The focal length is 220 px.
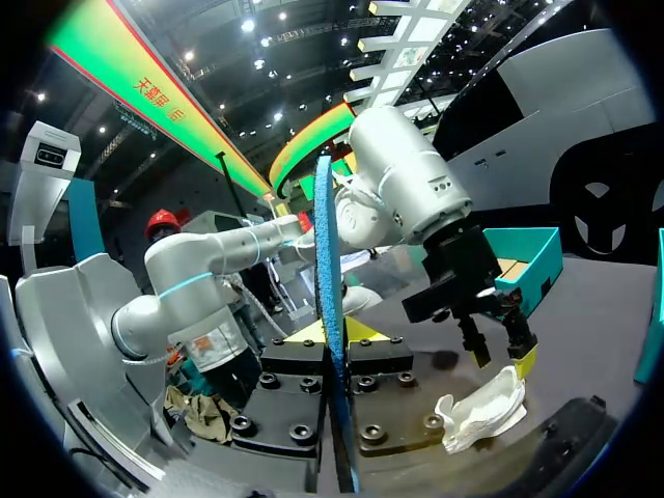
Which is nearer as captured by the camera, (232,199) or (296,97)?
(296,97)

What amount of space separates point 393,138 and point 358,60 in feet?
23.108

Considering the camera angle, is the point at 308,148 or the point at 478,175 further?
the point at 308,148

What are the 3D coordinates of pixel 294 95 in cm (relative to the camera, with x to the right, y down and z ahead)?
(-129.5, -432.9, 557.8)

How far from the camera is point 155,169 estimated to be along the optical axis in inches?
198.04

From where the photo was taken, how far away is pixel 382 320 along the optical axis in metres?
0.832

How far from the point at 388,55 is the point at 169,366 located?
8.514 meters

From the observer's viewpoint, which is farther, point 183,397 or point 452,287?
point 183,397

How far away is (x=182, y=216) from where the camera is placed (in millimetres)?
6250

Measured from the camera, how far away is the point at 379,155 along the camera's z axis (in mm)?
251

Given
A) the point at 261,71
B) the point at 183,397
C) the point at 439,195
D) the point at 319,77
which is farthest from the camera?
the point at 319,77

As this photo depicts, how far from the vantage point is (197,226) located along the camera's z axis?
4587 millimetres

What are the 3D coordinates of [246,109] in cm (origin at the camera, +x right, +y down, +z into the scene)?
(-265.4, -379.7, 526.5)

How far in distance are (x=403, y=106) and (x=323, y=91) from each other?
3.136 meters

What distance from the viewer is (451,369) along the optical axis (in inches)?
16.05

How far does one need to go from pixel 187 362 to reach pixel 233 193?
6.297 metres

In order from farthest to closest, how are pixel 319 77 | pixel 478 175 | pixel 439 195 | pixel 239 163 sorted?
pixel 239 163 → pixel 319 77 → pixel 478 175 → pixel 439 195

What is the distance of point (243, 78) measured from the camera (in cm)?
419.4

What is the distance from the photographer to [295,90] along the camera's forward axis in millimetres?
5401

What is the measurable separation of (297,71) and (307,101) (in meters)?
1.336

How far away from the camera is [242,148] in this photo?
6683 mm

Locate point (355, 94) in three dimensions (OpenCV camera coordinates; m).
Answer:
(0.618, -4.835, 6.254)

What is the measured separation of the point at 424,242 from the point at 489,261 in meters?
0.076
